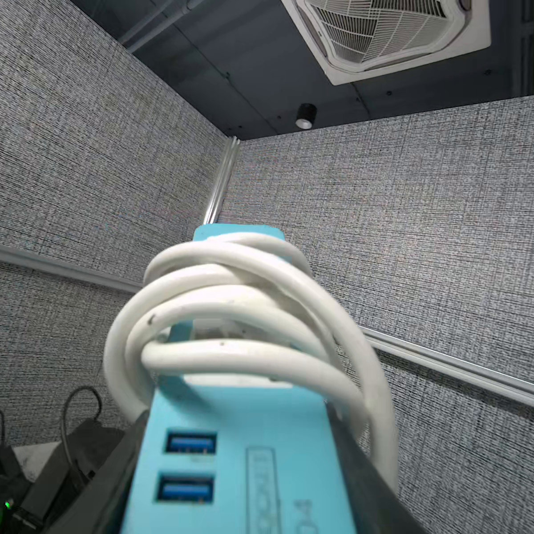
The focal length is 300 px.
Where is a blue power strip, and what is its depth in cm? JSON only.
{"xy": [238, 468], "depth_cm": 6.9}
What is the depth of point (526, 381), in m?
0.440
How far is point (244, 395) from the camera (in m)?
0.085
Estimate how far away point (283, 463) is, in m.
0.071
